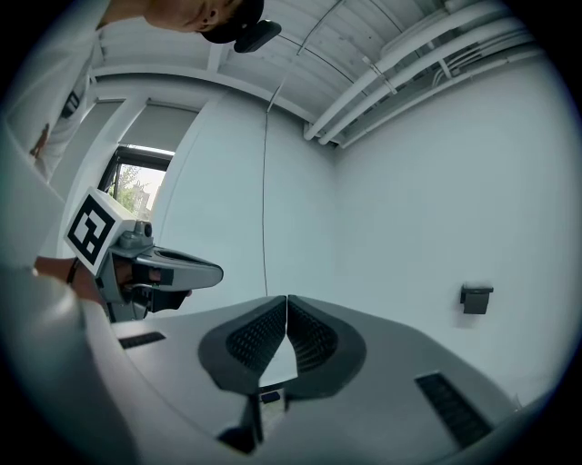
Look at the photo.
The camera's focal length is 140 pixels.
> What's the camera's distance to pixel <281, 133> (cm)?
127.4 cm
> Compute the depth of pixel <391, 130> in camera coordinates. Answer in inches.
37.5 in
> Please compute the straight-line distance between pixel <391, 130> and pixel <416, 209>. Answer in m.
0.835 m
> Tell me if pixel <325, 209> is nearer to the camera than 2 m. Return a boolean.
true
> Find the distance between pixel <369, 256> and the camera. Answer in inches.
40.6 in
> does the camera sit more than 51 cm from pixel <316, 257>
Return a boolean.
true
